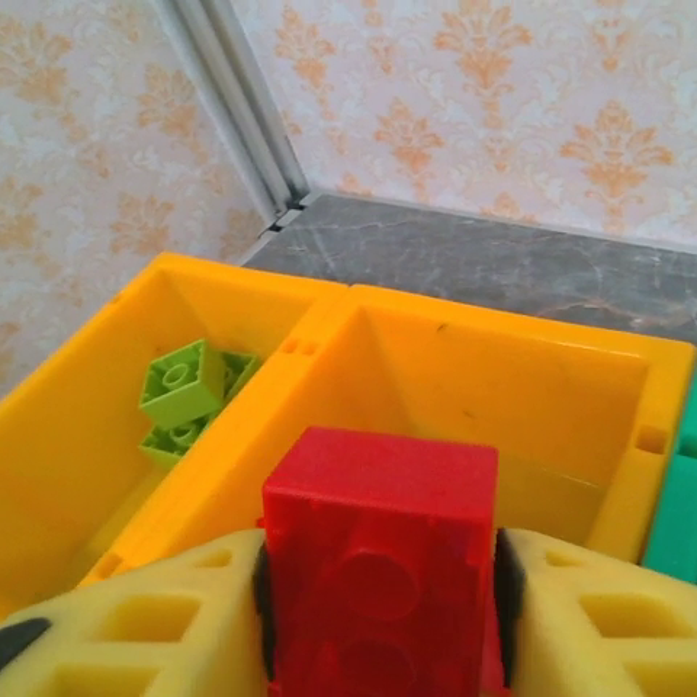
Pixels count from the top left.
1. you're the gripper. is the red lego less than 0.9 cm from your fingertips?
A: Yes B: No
B
